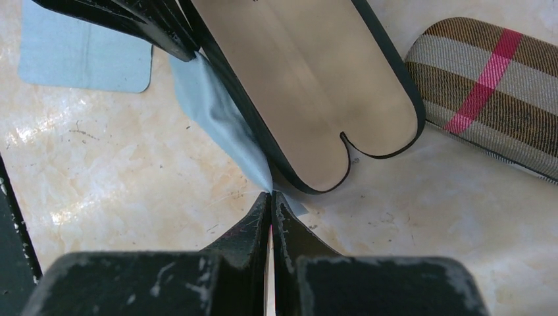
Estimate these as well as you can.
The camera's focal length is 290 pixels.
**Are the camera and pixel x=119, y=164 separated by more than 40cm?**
Nope

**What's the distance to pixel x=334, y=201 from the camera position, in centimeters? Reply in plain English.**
From where the picture was taken, pixel x=334, y=201 is about 20.5cm away.

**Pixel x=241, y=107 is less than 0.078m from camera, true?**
Nope

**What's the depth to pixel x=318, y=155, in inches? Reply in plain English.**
Measured from the camera, pixel x=318, y=155 is 7.5in away.

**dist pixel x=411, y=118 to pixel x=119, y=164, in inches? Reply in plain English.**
The distance of pixel x=411, y=118 from pixel x=119, y=164 is about 9.0in.

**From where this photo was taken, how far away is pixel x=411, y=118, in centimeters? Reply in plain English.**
The depth of pixel x=411, y=118 is 17.2cm.

